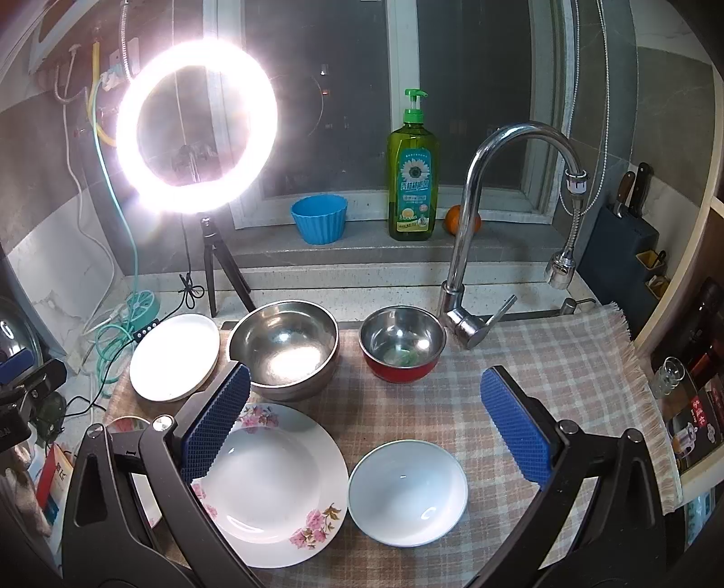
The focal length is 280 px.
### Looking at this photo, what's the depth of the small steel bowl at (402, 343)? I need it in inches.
roughly 14.9 inches

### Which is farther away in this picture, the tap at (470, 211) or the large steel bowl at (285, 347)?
the large steel bowl

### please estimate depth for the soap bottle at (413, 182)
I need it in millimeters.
roughly 446 millimeters

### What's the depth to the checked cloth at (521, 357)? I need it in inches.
roughly 14.4 inches

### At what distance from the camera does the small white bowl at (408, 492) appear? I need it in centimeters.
roughly 23.0 centimeters

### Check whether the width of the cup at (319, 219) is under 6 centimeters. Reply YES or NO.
NO

